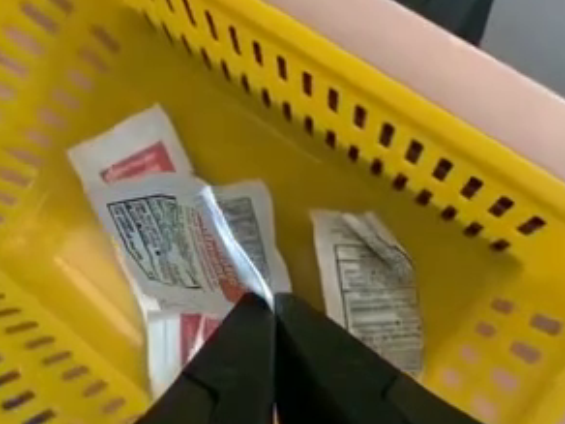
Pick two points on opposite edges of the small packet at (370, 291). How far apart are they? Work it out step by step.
Physical span: about 2.4 cm
Opposite edges: (323, 298), (415, 286)
Apparent span = sqrt((415 - 323)^2 + (298 - 286)^2) = 93 px
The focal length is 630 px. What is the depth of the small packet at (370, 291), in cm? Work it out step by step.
Depth = focal length * physical span / apparent span = 630 * 2.4 / 93 = 16.3 cm
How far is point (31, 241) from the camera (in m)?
0.20
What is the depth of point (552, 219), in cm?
11.7
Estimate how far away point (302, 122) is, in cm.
16.7
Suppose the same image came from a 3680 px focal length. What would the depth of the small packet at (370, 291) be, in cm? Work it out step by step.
Depth = focal length * physical span / apparent span = 3680 * 2.4 / 93 = 95.0 cm
